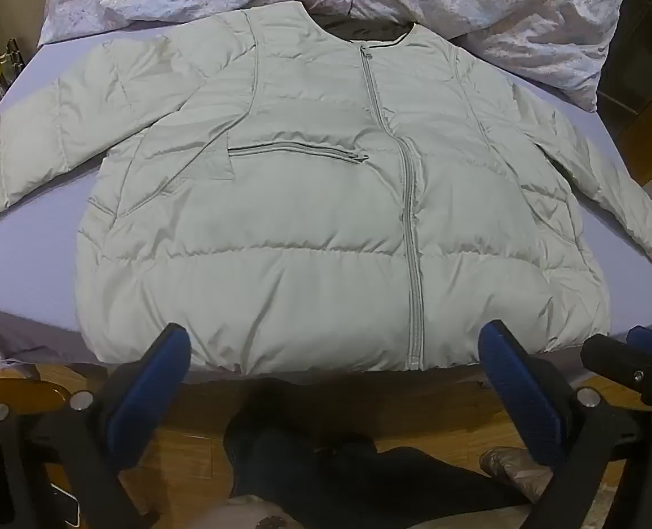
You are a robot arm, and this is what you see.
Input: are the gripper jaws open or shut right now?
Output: The gripper is open, with its blue-padded jaws wide apart.
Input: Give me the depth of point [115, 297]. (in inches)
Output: 9.0in
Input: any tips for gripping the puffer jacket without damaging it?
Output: Pinch a fold of the fabric gently and keep the zip teeth from snagging.
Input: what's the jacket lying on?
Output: a pale lavender-covered bed
